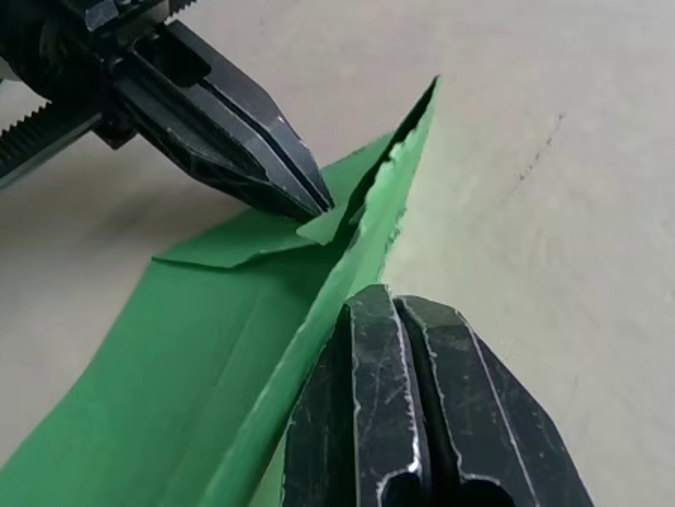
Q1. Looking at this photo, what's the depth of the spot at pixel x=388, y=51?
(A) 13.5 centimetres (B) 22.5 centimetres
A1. B

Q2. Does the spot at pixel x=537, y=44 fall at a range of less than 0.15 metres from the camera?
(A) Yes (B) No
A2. B

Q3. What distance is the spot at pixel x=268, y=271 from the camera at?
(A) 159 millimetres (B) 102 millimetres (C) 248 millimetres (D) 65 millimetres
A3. A

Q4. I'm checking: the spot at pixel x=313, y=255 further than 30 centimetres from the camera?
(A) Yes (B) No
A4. B

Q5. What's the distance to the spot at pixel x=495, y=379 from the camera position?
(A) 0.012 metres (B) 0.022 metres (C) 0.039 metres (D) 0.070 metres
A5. D

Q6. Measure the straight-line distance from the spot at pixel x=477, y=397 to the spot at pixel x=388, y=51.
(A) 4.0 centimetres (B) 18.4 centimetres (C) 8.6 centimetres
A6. B

